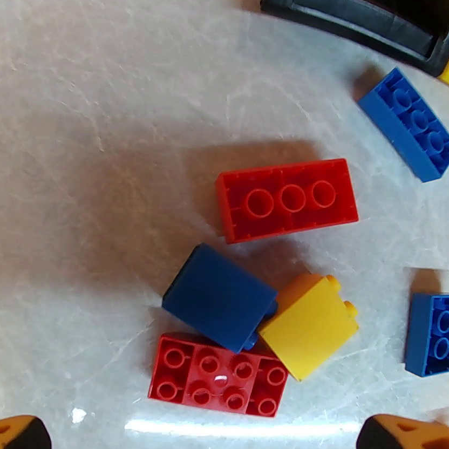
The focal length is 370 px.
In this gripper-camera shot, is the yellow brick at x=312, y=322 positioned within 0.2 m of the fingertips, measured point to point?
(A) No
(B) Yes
B
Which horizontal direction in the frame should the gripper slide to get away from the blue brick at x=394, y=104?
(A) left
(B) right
A
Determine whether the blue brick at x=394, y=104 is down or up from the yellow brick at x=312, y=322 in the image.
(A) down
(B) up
B
